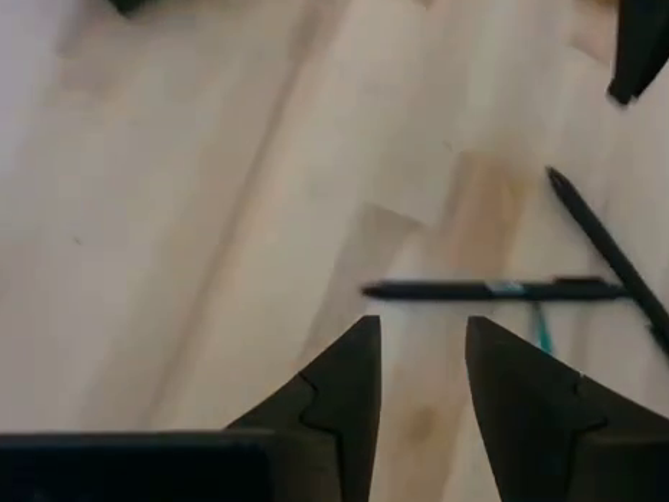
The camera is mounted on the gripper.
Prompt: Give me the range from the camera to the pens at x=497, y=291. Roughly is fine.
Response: ~243 millimetres

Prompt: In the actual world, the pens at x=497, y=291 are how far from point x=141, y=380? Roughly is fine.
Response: ~182 millimetres

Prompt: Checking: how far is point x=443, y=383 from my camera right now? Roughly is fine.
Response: ~234 millimetres

